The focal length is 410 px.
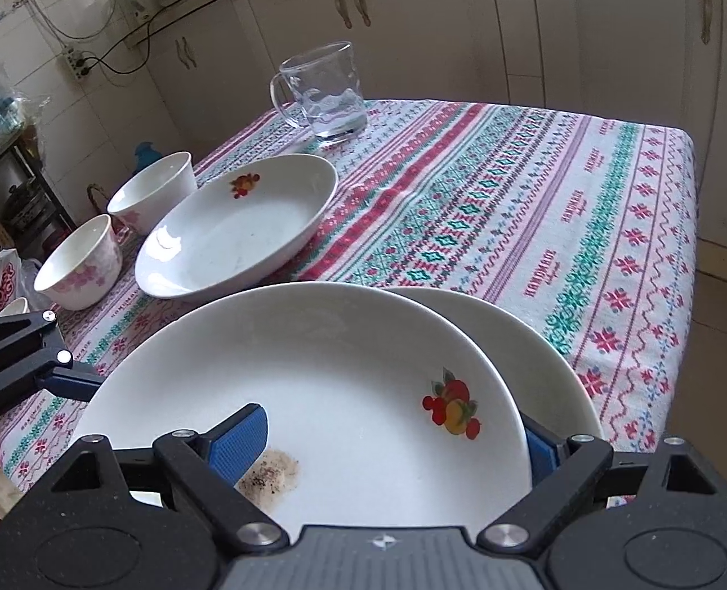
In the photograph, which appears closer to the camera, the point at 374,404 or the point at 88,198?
the point at 374,404

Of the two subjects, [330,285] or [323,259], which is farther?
[323,259]

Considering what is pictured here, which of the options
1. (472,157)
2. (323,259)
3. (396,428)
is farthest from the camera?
(472,157)

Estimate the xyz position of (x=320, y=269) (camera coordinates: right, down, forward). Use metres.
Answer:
(-0.030, -0.018, 0.285)

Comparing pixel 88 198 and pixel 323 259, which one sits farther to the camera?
pixel 88 198

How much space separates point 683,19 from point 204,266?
0.863 m

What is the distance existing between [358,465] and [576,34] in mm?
870

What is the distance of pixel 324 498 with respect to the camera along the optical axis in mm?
139

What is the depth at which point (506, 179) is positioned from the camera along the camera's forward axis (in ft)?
0.985

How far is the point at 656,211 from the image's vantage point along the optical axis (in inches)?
9.00

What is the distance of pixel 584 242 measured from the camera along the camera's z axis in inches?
9.14

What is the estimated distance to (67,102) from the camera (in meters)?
1.302

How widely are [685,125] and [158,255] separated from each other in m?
0.920

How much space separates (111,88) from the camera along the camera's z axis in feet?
4.691

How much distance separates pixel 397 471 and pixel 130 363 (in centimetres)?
11.8

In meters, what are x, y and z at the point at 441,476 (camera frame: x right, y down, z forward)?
(0.026, 0.061, 0.130)

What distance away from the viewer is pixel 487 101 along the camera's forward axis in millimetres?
884

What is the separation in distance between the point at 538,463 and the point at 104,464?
107 millimetres

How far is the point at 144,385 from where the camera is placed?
16.0cm

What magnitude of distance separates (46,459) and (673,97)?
1055mm

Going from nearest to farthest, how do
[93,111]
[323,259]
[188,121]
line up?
[323,259], [93,111], [188,121]

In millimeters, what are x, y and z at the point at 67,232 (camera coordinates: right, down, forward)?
(-1126, -253, 1293)

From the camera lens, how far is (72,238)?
15.29 inches
